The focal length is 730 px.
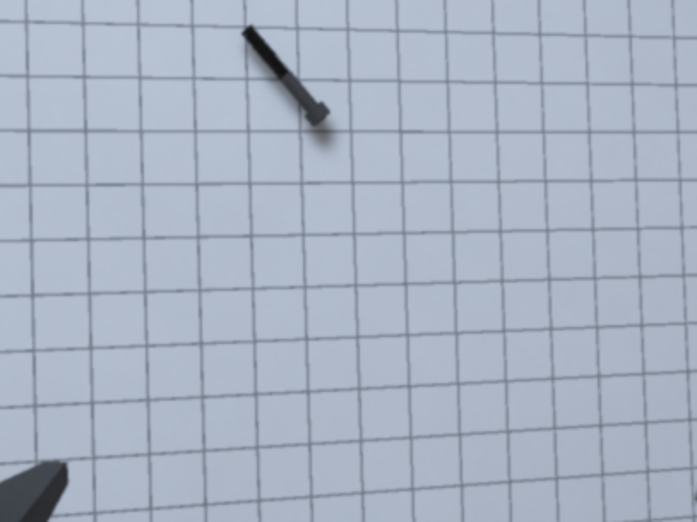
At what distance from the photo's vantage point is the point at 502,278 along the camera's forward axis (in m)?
0.25

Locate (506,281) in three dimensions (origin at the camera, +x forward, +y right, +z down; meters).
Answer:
(0.248, 0.053, 0.007)

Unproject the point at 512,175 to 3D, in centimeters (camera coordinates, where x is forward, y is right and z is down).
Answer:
(25.0, 5.5, -2.9)

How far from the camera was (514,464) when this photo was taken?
0.809 ft

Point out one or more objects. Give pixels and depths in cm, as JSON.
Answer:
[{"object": "bolt", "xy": [286, 77], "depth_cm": 22.9}]

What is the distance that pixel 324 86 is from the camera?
23.8cm

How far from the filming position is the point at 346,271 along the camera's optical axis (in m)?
0.24

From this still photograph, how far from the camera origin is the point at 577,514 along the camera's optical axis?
25.1 cm

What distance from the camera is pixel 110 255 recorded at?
0.22m

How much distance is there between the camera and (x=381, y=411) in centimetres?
23.8

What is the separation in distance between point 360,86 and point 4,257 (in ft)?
0.41

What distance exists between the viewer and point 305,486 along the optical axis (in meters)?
0.23
